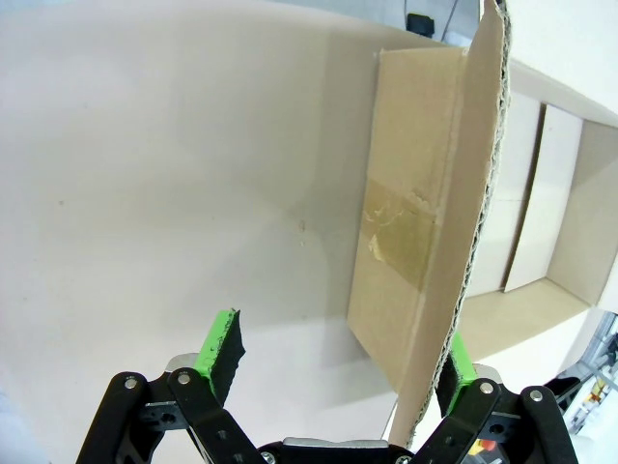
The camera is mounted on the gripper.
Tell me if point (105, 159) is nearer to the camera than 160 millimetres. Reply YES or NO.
NO
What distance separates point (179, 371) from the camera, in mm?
95
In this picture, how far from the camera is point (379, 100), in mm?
254
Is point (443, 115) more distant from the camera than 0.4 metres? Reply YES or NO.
NO
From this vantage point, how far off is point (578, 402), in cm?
128.9
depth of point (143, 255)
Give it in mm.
248
